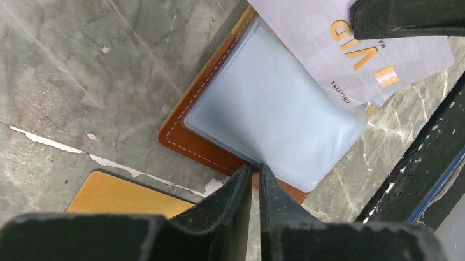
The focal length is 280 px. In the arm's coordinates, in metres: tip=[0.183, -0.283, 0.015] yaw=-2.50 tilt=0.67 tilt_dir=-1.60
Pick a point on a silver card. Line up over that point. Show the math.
Silver card: at (302, 21)
Where the gripper would land: (250, 164)
Offset right in the image ≈ 0.013 m
Offset up in the image ≈ 0.074 m
Image right, in the arm's axes = (cos(yaw), sin(yaw)) = (cos(-2.50), sin(-2.50)) = (-0.801, -0.598)
Image up, in the arm's axes = (-sin(yaw), cos(yaw)) = (0.598, -0.801)
Move = offset right × image right + offset up × image up = 0.013 × (-0.801, -0.598) + 0.074 × (0.598, -0.801) = (0.034, -0.067) m
Target = tip + move = (0.183, -0.283) + (0.034, -0.067) = (0.217, -0.350) m
Length of the move = √(0.034² + (-0.067)²) = 0.075 m
Lined up already (within 0.02 m)? 0.075 ≥ 0.02, so no
